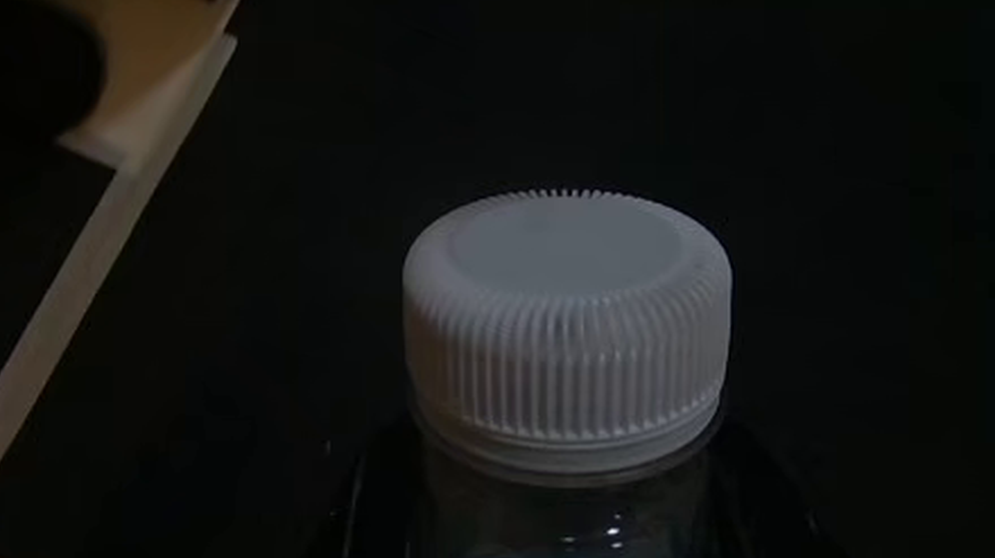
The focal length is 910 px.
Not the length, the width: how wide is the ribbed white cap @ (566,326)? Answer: Something like 0.027m.
